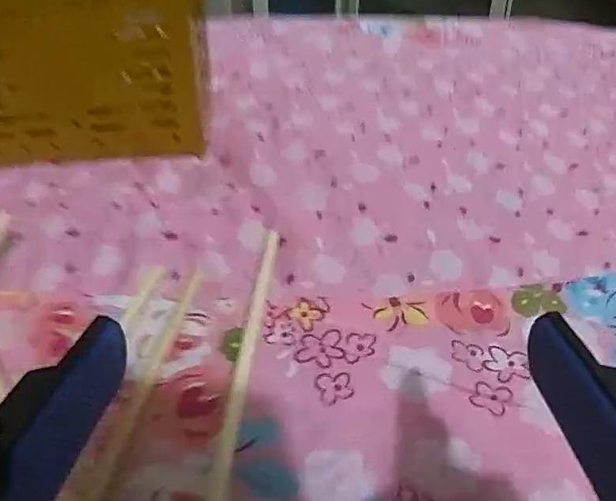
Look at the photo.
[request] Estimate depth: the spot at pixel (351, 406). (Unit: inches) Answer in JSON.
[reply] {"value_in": 6.8}
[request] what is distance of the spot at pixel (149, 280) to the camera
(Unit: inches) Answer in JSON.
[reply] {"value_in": 8.2}
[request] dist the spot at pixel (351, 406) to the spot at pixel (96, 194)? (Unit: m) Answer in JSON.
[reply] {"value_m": 0.170}
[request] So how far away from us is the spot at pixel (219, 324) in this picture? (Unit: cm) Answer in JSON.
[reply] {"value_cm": 19.6}
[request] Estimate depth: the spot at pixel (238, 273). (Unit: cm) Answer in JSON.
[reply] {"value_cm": 21.3}
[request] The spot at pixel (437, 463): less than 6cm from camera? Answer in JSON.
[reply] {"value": false}
